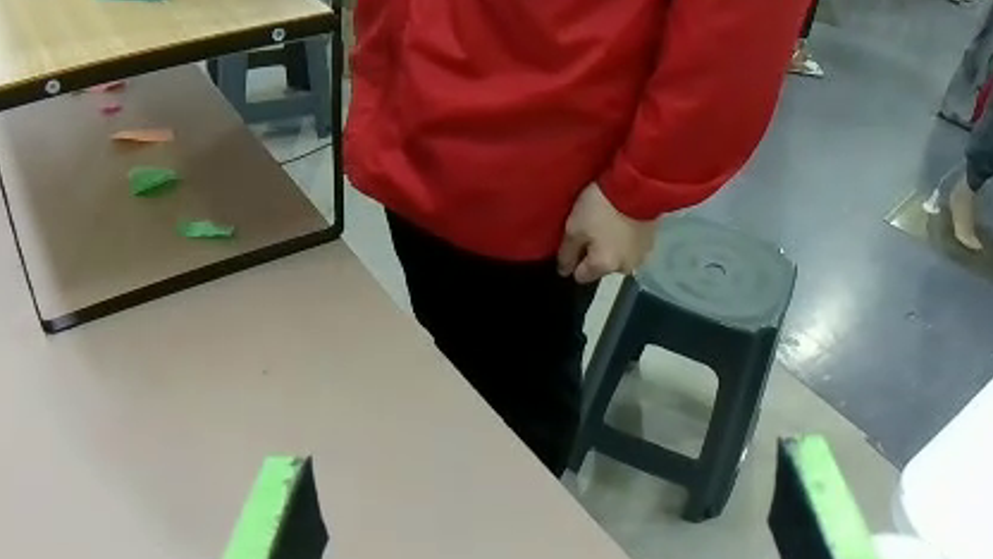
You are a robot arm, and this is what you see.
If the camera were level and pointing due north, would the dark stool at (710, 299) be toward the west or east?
East
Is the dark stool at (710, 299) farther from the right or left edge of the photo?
Left
